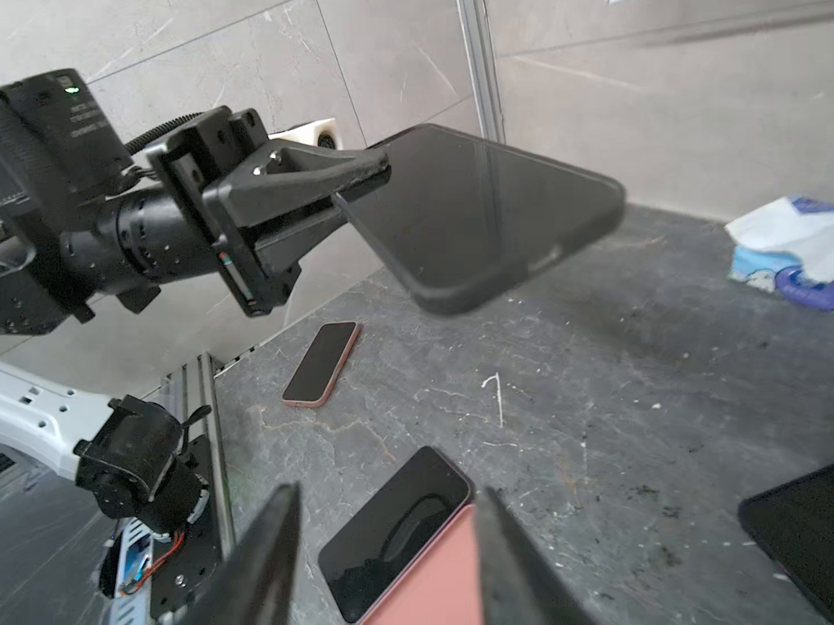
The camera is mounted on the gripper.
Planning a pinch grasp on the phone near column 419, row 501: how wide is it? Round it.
The phone near column 419, row 501 has a width of 7 centimetres.
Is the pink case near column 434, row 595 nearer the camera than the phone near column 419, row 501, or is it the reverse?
Of the pink case near column 434, row 595 and the phone near column 419, row 501, the lower depth value goes to the pink case.
